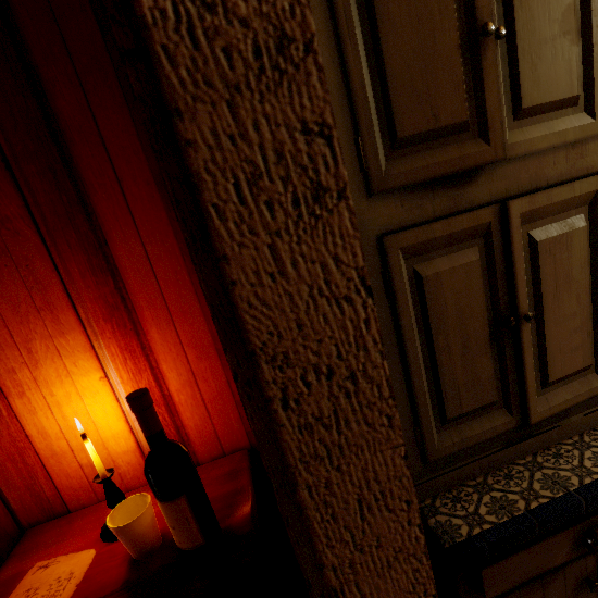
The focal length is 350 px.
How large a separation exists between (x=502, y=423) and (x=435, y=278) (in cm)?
46

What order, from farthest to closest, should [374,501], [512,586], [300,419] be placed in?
[512,586]
[374,501]
[300,419]

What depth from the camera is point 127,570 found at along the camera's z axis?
2.96 ft

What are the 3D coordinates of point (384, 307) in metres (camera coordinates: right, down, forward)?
(0.19, 0.02, 0.78)

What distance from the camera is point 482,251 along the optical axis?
0.81 metres

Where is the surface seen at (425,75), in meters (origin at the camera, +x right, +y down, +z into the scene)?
(0.25, -0.43, 0.69)

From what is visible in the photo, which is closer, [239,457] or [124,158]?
[124,158]

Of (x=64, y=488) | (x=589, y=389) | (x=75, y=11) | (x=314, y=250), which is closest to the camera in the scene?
(x=314, y=250)

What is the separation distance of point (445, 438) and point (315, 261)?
0.63m

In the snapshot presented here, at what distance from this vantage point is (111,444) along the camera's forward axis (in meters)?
1.21

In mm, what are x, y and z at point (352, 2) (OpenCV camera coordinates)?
(100, -539, 663)

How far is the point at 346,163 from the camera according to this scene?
71cm

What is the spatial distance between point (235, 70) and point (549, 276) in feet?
2.66

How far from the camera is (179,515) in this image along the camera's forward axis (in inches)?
32.2

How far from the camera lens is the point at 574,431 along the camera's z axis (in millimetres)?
934

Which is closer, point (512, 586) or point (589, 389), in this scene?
point (512, 586)

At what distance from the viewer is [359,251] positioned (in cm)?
56

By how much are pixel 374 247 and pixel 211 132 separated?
400 millimetres

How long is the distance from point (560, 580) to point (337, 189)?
110 cm

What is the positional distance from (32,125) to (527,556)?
1.69 m

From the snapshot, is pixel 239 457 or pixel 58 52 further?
pixel 239 457

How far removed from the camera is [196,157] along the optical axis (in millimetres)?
497

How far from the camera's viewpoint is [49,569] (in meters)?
0.98
